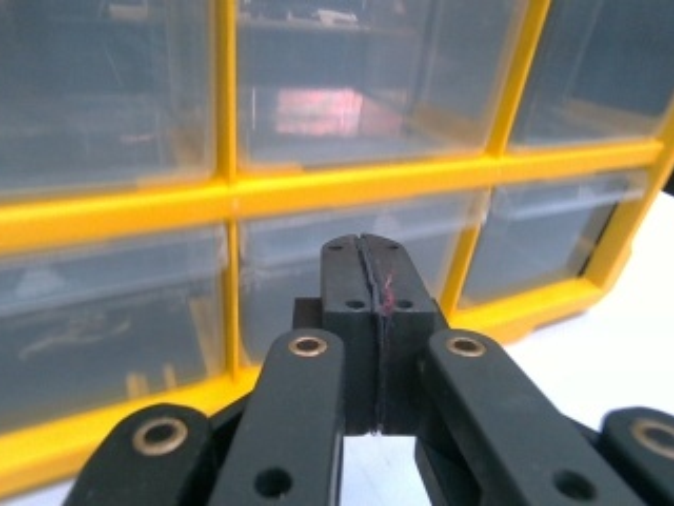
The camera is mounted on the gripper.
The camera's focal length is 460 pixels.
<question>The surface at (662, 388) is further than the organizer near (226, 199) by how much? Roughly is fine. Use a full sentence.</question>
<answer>Seen from the camera, the surface at (662, 388) lies further off than the organizer near (226, 199) by about 119 mm.</answer>
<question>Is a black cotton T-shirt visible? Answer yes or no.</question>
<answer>no</answer>
